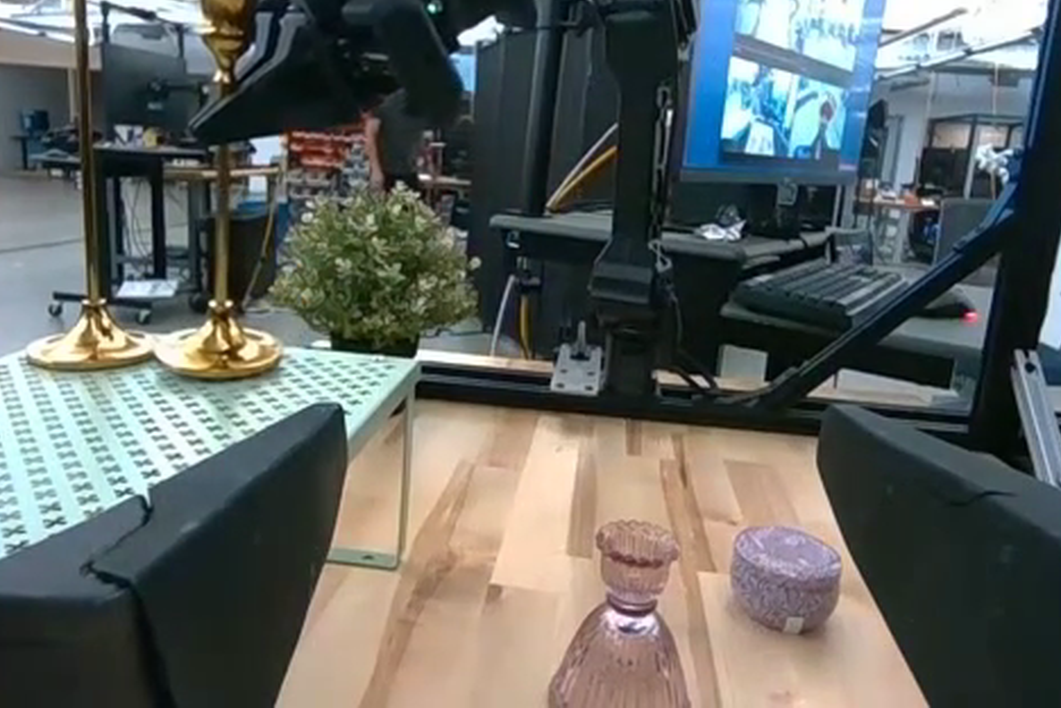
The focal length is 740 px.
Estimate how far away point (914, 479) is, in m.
0.085
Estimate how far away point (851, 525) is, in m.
0.098
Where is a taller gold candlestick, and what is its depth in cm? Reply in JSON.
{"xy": [94, 346], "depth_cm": 33.6}
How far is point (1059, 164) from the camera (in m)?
0.615
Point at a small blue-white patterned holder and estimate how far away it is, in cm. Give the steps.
Position in the image: (783, 561)
Endpoints: (731, 579), (839, 579)
Size in pixels = 839 - 731 = 108 px
True size ≈ 6.0 cm
Depth = focal length * true size / size in pixels = 740 * 6.0 / 108 = 41.1 cm
